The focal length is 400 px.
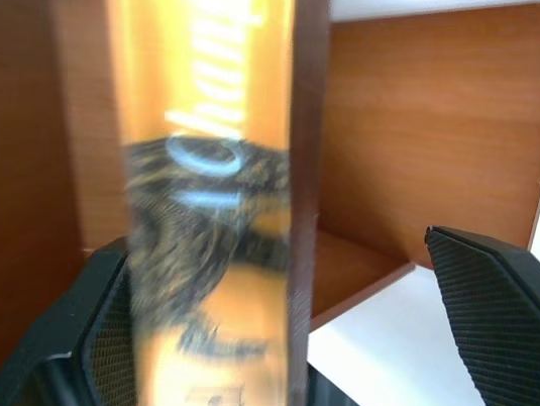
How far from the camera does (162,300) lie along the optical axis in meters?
0.065

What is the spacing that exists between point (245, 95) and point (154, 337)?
0.042 m

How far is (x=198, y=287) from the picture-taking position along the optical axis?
0.064 metres

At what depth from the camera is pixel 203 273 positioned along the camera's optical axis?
6.4cm

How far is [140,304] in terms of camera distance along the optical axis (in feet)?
0.222

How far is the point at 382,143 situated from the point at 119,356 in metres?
0.261

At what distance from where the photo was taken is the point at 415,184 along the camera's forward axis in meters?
0.283

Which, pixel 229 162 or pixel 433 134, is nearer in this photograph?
pixel 229 162

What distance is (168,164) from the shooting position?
63mm

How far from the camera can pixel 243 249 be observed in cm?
6.4

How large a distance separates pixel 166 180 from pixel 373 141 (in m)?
0.258

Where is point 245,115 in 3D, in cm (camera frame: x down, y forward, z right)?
(-1.4, 6.2, -0.4)

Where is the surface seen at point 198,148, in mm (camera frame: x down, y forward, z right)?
(-8, 62, -11)

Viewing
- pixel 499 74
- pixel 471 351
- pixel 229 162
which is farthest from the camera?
pixel 499 74

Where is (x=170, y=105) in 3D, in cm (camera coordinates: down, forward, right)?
(-1.5, 6.2, -1.5)

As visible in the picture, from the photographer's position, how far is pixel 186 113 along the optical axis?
6.2 centimetres

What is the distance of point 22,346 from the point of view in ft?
0.195

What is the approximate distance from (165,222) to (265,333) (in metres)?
0.025

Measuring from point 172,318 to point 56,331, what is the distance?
0.059ft

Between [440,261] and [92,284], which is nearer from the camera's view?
[92,284]

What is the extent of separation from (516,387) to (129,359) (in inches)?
2.70

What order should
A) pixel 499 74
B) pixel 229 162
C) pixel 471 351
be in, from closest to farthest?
pixel 229 162 < pixel 471 351 < pixel 499 74
